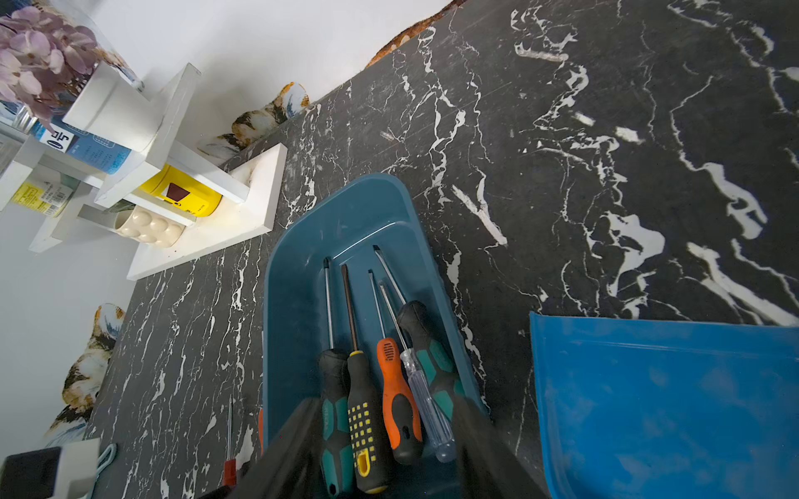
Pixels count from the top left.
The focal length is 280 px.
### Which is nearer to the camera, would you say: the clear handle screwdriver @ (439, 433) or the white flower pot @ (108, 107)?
the clear handle screwdriver

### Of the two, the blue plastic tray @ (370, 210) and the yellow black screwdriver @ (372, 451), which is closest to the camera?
the yellow black screwdriver

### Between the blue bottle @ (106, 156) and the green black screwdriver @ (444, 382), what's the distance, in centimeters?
45.8 cm

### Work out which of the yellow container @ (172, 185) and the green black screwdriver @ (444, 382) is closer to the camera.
the green black screwdriver

